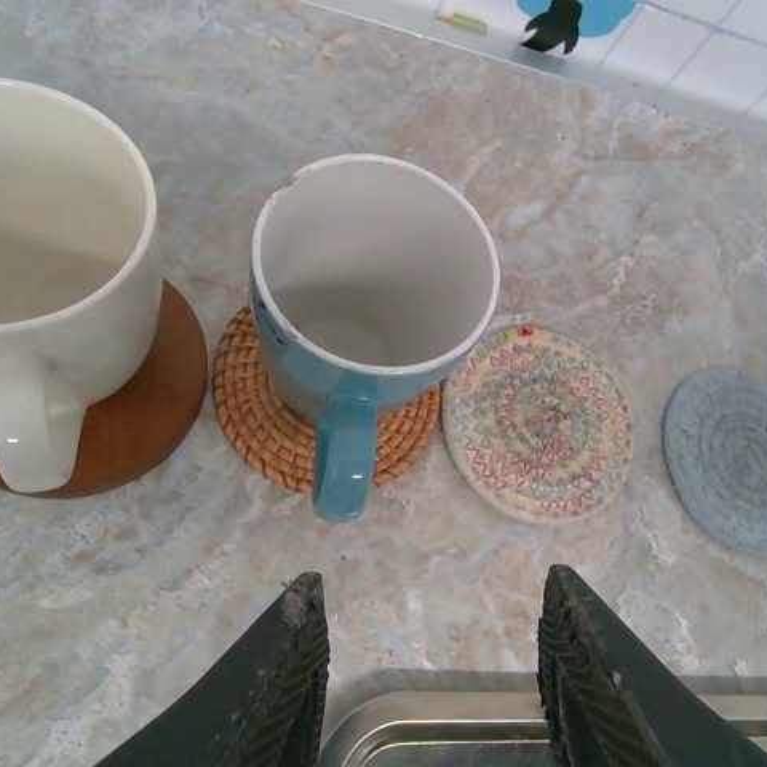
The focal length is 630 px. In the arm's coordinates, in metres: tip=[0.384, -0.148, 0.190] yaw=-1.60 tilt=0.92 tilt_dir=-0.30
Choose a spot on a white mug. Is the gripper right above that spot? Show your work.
White mug: pixel (27, 272)
Going straight down, the gripper lands at: (287, 631)
Offset right in the image ≈ -0.116 m
Offset up in the image ≈ 0.130 m
Image right, in the arm's axes = (cos(yaw), sin(yaw)) = (cos(-1.60), sin(-1.60)) = (-0.029, -1.000)
Image up, in the arm's axes = (-sin(yaw), cos(yaw)) = (1.000, -0.029)
Move = offset right · image right + offset up · image up = -0.116 · (-0.029, -1.000) + 0.130 · (1.000, -0.029) = (0.133, 0.112) m
Target = tip + move = (0.384, -0.148) + (0.133, 0.112) = (0.517, -0.036) m
Distance to move = √(0.133² + 0.112²) = 0.174 m
Lined up (within 0.02 m)? 0.174 ≥ 0.02, so no
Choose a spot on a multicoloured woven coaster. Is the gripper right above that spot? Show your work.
Multicoloured woven coaster: pixel (537, 424)
Going straight down, the gripper lands at: (287, 631)
Offset right in the image ≈ 0.116 m
Offset up in the image ≈ 0.099 m
Image right, in the arm's axes = (cos(yaw), sin(yaw)) = (cos(-1.60), sin(-1.60)) = (-0.029, -1.000)
Image up, in the arm's axes = (-sin(yaw), cos(yaw)) = (1.000, -0.029)
Move = offset right · image right + offset up · image up = 0.116 · (-0.029, -1.000) + 0.099 · (1.000, -0.029) = (0.096, -0.119) m
Target = tip + move = (0.384, -0.148) + (0.096, -0.119) = (0.480, -0.267) m
Distance to move = √(0.096² + (-0.119)²) = 0.153 m
Lined up (within 0.02 m)? 0.153 ≥ 0.02, so no
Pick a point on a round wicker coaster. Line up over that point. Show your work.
Round wicker coaster: pixel (262, 419)
Going straight down, the gripper lands at: (287, 631)
Offset right in the image ≈ -0.019 m
Offset up in the image ≈ 0.087 m
Image right, in the arm's axes = (cos(yaw), sin(yaw)) = (cos(-1.60), sin(-1.60)) = (-0.029, -1.000)
Image up, in the arm's axes = (-sin(yaw), cos(yaw)) = (1.000, -0.029)
Move = offset right · image right + offset up · image up = -0.019 · (-0.029, -1.000) + 0.087 · (1.000, -0.029) = (0.088, 0.016) m
Target = tip + move = (0.384, -0.148) + (0.088, 0.016) = (0.472, -0.132) m
Distance to move = √(0.088² + 0.016²) = 0.089 m
Lined up to begin with (within 0.02 m)? 0.089 ≥ 0.02, so no
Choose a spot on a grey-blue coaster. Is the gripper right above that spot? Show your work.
Grey-blue coaster: pixel (745, 464)
Going straight down, the gripper lands at: (287, 631)
Offset right in the image ≈ 0.246 m
Offset up in the image ≈ 0.088 m
Image right, in the arm's axes = (cos(yaw), sin(yaw)) = (cos(-1.60), sin(-1.60)) = (-0.029, -1.000)
Image up, in the arm's axes = (-sin(yaw), cos(yaw)) = (1.000, -0.029)
Move = offset right · image right + offset up · image up = 0.246 · (-0.029, -1.000) + 0.088 · (1.000, -0.029) = (0.081, -0.249) m
Target = tip + move = (0.384, -0.148) + (0.081, -0.249) = (0.465, -0.397) m
Distance to move = √(0.081² + (-0.249)²) = 0.262 m
Lined up (within 0.02 m)? 0.262 ≥ 0.02, so no
